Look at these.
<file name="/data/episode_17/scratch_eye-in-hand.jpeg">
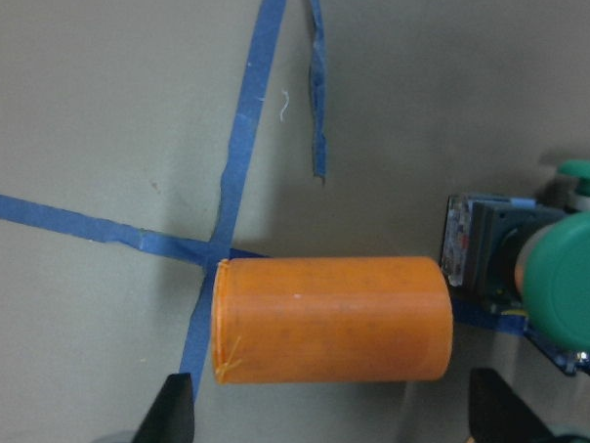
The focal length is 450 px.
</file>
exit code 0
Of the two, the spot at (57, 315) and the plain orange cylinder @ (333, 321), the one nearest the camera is the plain orange cylinder @ (333, 321).
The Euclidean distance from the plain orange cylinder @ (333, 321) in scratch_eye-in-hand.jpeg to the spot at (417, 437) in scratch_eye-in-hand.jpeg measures 9 cm.
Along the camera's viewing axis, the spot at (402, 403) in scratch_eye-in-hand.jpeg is 20 cm out.
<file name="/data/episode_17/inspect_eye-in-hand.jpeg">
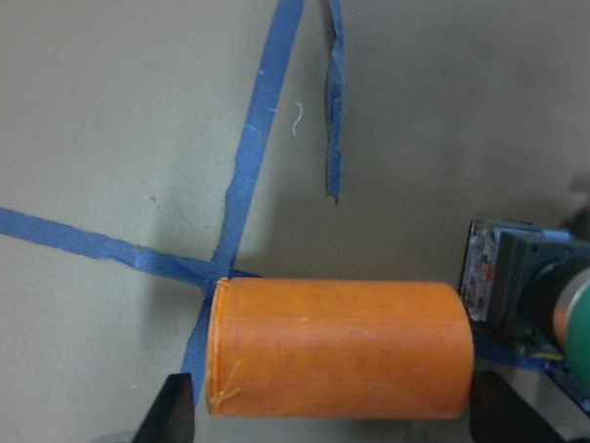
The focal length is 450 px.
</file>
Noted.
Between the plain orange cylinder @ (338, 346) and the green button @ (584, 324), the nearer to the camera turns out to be the green button.
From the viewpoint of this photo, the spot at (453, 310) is 15 cm away.
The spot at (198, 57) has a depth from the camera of 16 cm.
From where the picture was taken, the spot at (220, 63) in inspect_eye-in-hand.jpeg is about 17 cm away.
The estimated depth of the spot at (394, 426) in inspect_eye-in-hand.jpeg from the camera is 19 cm.
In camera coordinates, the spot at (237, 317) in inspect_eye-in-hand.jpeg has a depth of 14 cm.
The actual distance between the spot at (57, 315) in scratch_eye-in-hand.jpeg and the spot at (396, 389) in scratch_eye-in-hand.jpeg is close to 15 cm.
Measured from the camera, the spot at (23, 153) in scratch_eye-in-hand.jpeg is 18 cm away.
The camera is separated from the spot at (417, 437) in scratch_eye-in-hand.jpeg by 20 cm.
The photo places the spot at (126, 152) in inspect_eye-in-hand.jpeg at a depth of 17 cm.
